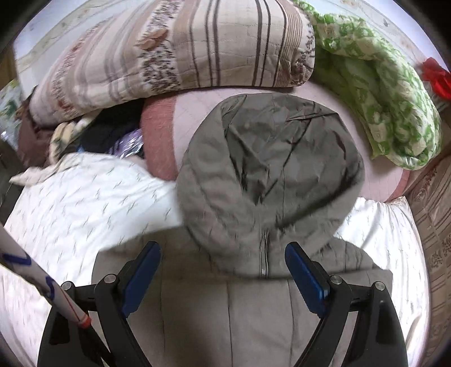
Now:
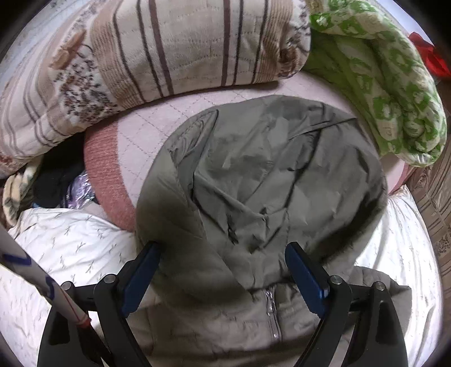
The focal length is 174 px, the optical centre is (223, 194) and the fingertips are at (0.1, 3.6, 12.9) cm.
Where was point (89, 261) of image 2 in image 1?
[124, 195]
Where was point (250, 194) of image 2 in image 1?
[260, 149]
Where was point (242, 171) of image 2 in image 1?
[256, 132]
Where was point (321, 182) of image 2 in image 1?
[309, 153]
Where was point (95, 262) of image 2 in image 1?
[129, 196]
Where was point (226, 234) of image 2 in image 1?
[240, 178]
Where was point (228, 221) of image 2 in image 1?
[243, 165]
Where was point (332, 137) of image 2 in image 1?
[318, 123]
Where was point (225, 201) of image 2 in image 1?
[243, 146]
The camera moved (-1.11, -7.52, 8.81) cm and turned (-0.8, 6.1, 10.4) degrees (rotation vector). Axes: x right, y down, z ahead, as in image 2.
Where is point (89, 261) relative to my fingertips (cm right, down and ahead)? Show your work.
Match in image 1: (124, 195)
Lens distortion: too large to triangulate
Depth by eye ~ 21.3 cm
Right of the camera ~ -22.7 cm
Down from the camera ~ 11.3 cm
Offset = (right, down, depth) - fingertips = (-22.7, 11.3, 21.3) - (0.1, 3.6, 12.9) = (-22.8, 7.7, 8.4) cm
Is that point where the fingertips would close? no
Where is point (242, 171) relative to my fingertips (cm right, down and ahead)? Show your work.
Match in image 1: (256, 132)
Lens distortion: too large to triangulate
Depth by eye ~ 13.7 cm
Right of the camera = (x - centre x) * depth / focal length = (242 - 223) * 13.7 / 174 = 1.5 cm
Down from the camera = (y - centre y) * depth / focal length = (171 - 194) * 13.7 / 174 = -1.8 cm
Offset = (right, down, depth) - fingertips = (1.5, -1.8, 13.7) - (0.1, 3.6, 12.9) = (1.4, -5.4, 0.8) cm
Is that point where the fingertips would close? no
